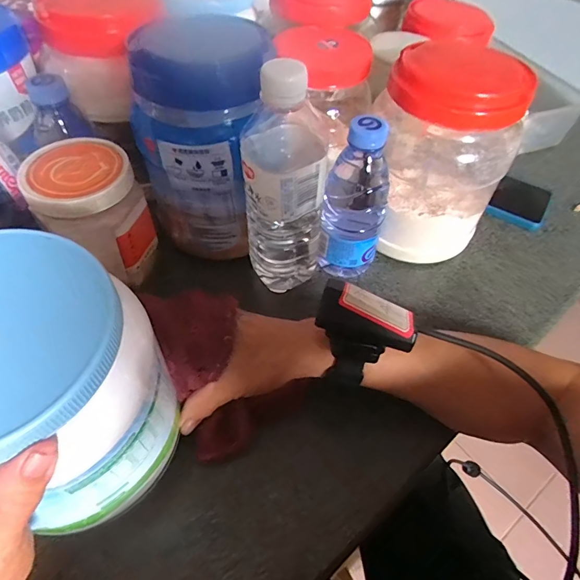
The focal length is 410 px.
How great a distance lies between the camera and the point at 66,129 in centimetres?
37.1

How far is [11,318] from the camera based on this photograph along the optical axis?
0.197 m

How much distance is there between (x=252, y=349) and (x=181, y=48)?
0.241 m

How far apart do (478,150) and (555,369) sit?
0.608 ft

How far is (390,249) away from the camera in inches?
17.34

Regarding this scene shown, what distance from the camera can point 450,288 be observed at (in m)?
0.430

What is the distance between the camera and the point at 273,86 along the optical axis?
10.79 inches

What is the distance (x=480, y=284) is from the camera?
43.6 cm

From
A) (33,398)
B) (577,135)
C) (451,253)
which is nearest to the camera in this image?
(33,398)

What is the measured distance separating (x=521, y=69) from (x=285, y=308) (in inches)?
11.91

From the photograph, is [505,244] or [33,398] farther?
[505,244]

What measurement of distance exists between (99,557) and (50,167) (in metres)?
0.296

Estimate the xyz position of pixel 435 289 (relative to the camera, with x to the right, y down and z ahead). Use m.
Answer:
(0.154, -0.001, 0.430)

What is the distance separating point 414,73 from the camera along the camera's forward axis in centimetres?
34.2

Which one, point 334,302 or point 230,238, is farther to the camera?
point 230,238

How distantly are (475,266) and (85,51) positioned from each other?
17.35 inches

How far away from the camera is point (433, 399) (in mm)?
325

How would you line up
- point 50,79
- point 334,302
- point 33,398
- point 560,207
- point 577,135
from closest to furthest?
point 33,398 → point 334,302 → point 50,79 → point 560,207 → point 577,135

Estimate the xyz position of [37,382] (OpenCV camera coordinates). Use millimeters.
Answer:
(-112, 41, 182)

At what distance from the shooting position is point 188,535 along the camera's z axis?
29.1 cm

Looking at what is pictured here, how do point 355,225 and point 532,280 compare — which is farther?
point 532,280

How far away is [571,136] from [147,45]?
58.5 centimetres

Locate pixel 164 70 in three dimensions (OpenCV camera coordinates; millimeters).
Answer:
(-99, -173, 322)
